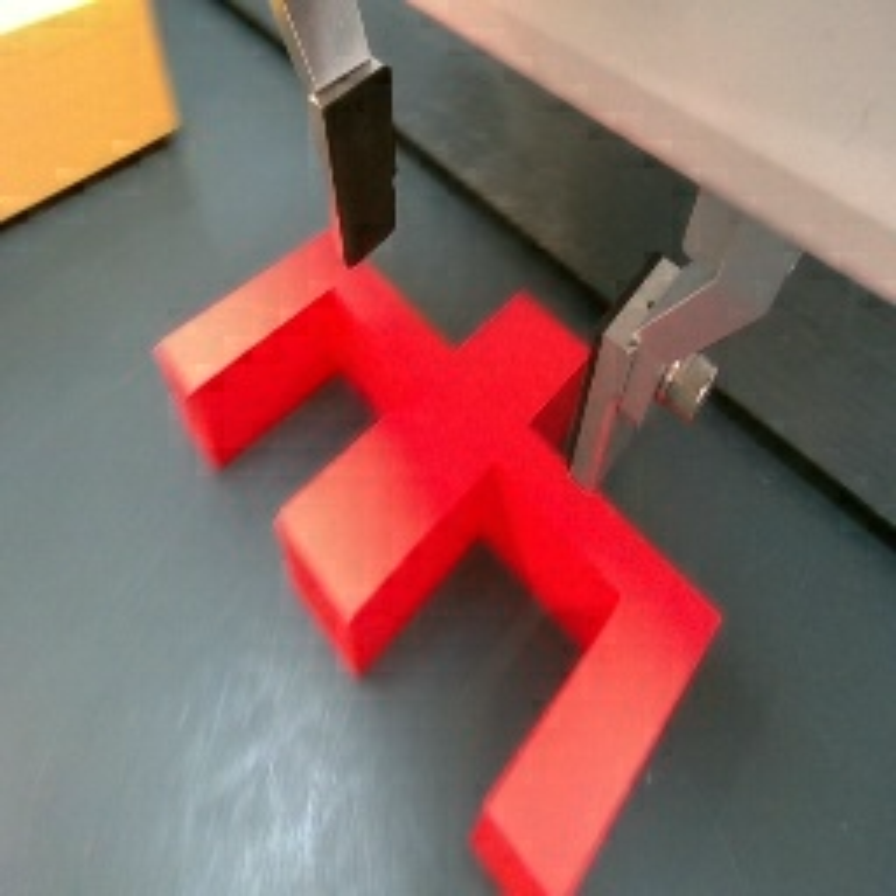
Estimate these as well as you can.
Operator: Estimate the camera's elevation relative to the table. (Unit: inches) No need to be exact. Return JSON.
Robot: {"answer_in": 6}
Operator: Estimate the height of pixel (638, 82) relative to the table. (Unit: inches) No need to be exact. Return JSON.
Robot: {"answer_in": 5}
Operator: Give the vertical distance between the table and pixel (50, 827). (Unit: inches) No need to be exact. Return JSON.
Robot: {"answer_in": 0}
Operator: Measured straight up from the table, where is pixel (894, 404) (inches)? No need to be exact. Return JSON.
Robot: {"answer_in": 1}
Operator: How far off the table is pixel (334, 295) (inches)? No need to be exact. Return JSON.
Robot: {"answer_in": 1}
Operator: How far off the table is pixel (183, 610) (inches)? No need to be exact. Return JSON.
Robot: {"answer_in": 0}
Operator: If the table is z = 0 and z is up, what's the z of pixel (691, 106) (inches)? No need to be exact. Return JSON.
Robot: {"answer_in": 5}
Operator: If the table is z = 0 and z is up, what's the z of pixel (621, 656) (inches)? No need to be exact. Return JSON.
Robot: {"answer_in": 1}
